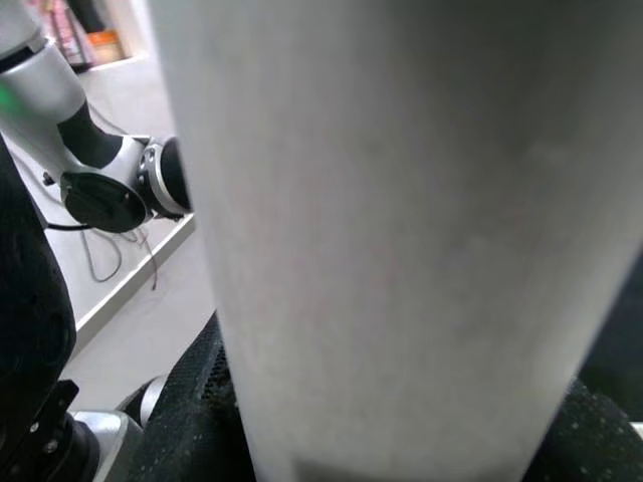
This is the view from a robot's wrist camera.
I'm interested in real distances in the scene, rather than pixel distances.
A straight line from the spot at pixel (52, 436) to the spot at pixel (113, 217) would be 16.6 centimeters long.
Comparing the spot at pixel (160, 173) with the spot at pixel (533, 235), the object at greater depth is the spot at pixel (160, 173).
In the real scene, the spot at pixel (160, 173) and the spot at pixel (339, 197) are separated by 32.6 centimeters, point to point.
